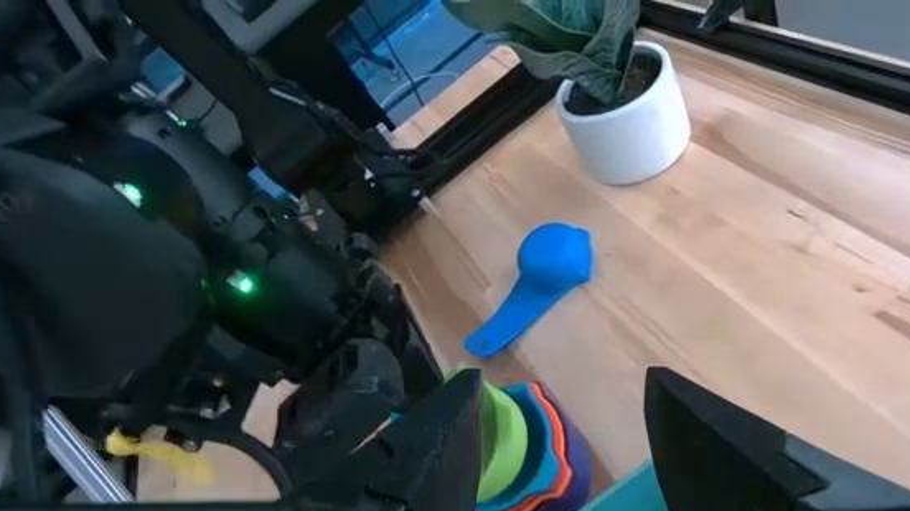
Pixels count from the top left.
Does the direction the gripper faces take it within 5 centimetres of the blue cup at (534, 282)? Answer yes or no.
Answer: no
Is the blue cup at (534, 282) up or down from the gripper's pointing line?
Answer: down
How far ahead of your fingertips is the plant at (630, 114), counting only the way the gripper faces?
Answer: around 34.2 centimetres
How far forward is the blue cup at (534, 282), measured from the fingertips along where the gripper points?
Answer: around 31.5 centimetres
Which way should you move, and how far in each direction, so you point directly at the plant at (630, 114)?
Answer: 7.5 centimetres to the right, then 4.4 centimetres up
